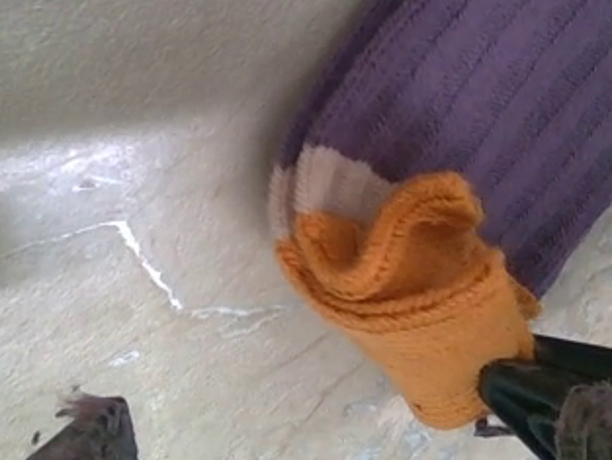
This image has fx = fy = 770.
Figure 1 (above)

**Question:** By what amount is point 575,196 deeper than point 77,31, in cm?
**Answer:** 6.3 cm behind.

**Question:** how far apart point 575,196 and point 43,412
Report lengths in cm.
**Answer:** Just about 11.5 cm.

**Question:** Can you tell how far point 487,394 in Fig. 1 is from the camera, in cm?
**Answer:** Depth: 15.7 cm.

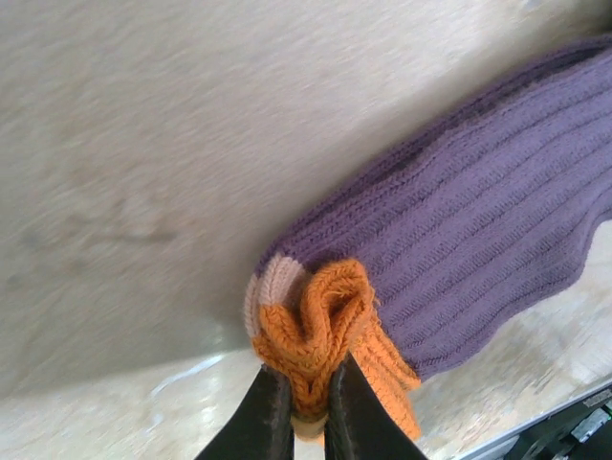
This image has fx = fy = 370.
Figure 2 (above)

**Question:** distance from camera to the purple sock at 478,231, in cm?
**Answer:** Around 10.5 cm.

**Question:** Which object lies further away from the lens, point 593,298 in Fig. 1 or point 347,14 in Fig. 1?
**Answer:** Looks like point 593,298 in Fig. 1.

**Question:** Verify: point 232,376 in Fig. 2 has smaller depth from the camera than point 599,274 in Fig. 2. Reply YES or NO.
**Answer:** YES

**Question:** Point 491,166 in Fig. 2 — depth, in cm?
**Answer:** Looks like 9.6 cm.

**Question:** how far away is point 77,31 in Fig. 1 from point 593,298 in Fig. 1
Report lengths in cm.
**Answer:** My estimate is 16.9 cm.

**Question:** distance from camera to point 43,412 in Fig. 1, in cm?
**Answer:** It's about 13.0 cm away.

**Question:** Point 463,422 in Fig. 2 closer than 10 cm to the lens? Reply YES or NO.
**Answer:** NO

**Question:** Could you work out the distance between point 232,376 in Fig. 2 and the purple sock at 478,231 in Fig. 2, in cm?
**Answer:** ~8.0 cm

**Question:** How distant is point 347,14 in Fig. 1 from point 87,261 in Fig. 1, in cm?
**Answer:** It's about 5.9 cm.

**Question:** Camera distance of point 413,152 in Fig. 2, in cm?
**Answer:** Approximately 8.7 cm.

